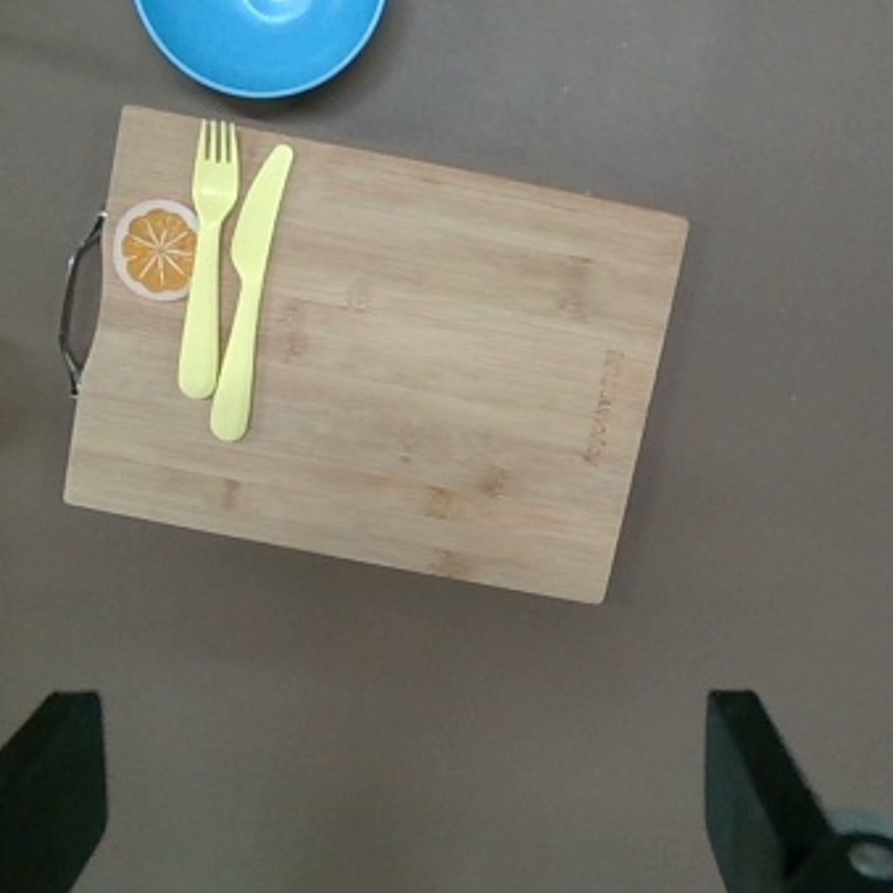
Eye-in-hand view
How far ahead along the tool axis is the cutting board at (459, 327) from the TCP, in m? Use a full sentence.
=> Ignoring sideways offset, the cutting board at (459, 327) is ahead of the fingertips along the approach axis by 0.433 m.
